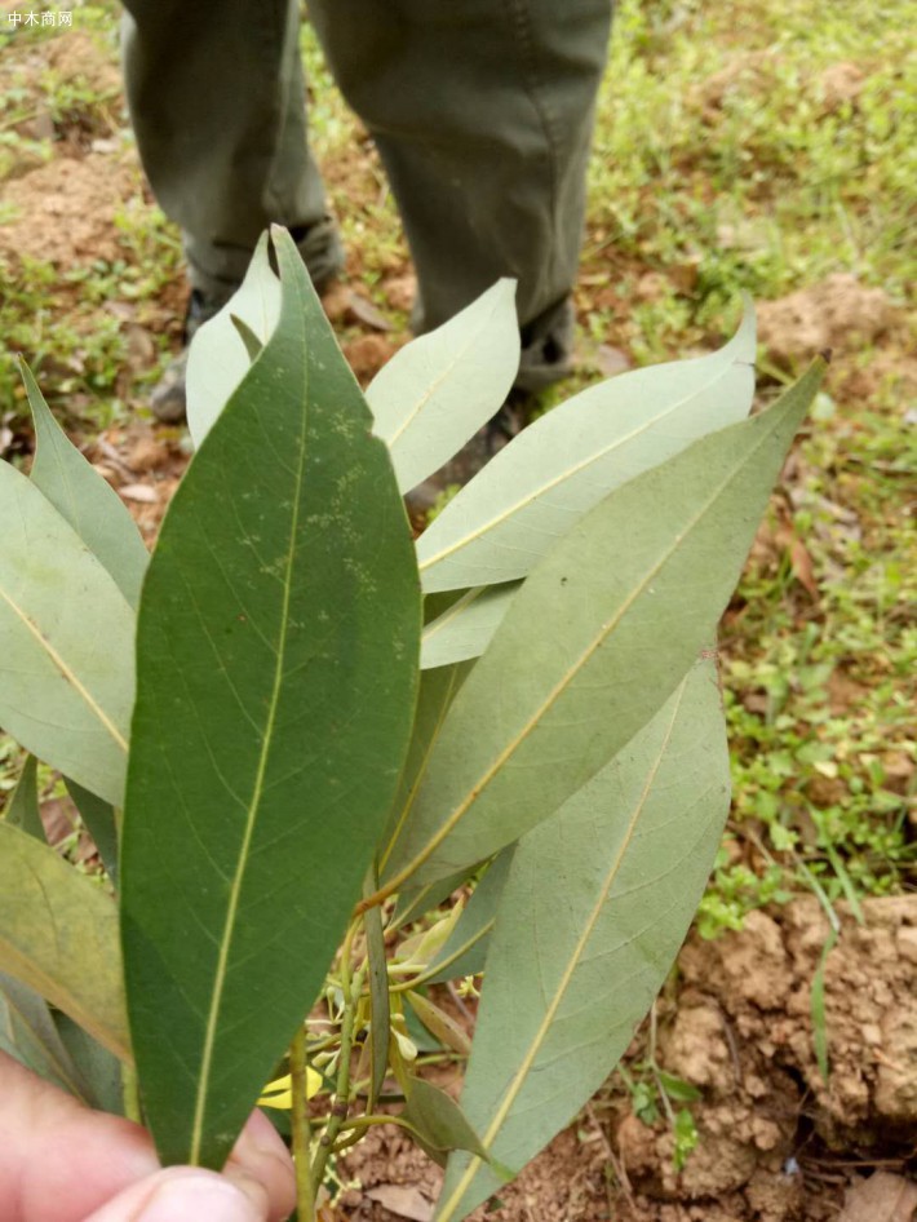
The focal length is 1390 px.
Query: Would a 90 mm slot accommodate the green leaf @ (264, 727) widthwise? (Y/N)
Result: Y
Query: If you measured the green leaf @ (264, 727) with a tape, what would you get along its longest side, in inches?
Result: 5.3 in
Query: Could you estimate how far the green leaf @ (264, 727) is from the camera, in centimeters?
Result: 20.3 cm
